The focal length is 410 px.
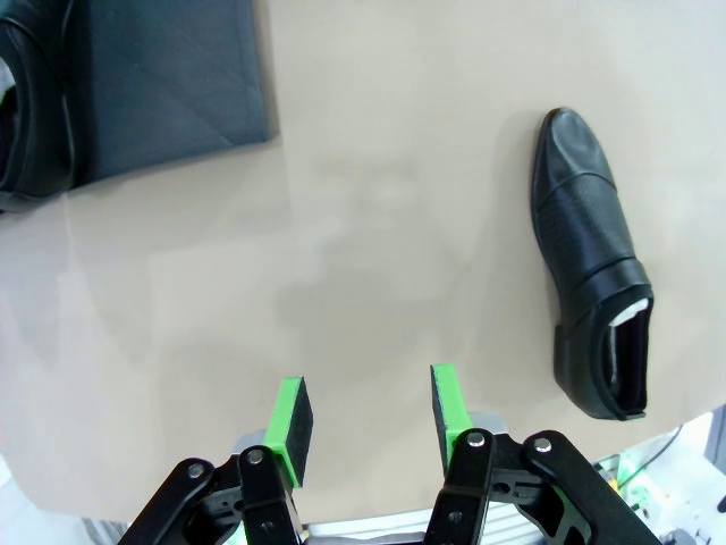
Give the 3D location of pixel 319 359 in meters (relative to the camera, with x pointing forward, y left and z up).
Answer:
(0.357, 0.040, -0.071)

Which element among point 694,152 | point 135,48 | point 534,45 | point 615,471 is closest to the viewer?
point 135,48

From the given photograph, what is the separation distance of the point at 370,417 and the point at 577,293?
0.699ft

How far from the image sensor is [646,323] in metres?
0.287

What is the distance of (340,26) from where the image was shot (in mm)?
310

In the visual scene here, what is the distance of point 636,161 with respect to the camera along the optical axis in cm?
34.4

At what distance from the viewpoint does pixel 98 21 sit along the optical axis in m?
0.216

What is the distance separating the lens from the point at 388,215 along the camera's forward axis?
0.340 m

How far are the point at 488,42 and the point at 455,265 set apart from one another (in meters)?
0.206

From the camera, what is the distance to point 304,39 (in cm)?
31.1

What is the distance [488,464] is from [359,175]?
277 millimetres

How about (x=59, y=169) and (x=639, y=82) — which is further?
(x=639, y=82)

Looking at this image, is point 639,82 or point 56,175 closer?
point 56,175

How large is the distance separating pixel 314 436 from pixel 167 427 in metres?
0.150

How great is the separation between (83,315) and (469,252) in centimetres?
37.0

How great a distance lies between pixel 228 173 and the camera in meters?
0.326

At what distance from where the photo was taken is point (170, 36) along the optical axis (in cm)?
23.0

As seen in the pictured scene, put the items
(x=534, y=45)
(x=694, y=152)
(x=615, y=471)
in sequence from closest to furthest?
(x=534, y=45) < (x=694, y=152) < (x=615, y=471)

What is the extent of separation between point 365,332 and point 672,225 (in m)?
0.348

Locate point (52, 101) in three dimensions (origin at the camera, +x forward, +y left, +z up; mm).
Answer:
(225, 234, 133)

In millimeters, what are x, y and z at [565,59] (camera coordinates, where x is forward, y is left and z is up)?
(324, -193, 210)

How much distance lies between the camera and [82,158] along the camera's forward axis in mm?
253

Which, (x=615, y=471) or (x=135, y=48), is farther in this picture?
(x=615, y=471)
